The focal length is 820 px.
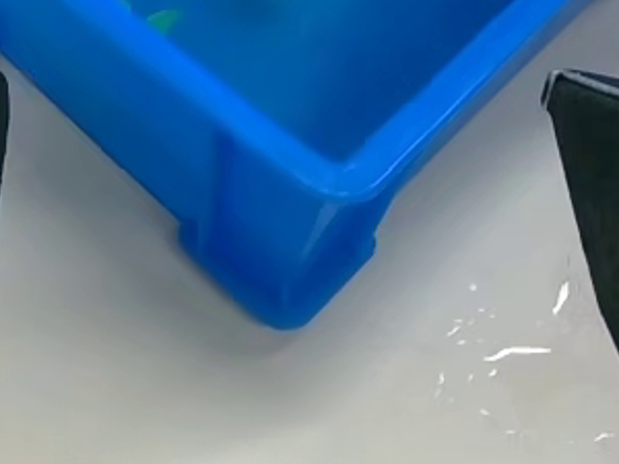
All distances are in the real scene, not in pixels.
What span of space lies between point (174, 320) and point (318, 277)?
1.72 inches

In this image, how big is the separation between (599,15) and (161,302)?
20.8 centimetres

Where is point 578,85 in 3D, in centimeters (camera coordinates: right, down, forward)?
(3.1, -1.7, 9.5)

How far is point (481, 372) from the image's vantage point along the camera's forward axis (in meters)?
0.25

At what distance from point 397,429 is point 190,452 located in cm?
5.8

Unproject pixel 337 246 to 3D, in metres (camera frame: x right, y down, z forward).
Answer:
(0.007, 0.004, 0.234)

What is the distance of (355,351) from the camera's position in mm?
245

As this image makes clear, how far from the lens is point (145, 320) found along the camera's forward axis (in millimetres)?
236

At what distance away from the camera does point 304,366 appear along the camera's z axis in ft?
0.79

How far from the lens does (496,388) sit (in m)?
0.25

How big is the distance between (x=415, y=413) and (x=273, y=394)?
41 millimetres

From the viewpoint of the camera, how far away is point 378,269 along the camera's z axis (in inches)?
10.14

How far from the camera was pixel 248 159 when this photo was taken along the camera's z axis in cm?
18.4

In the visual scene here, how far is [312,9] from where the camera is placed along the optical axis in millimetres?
284

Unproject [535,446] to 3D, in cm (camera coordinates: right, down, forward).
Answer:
(6.3, 6.0, 24.4)

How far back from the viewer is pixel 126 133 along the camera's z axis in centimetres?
22.9

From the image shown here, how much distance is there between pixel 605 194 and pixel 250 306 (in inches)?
6.03

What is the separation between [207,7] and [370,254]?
0.343 ft
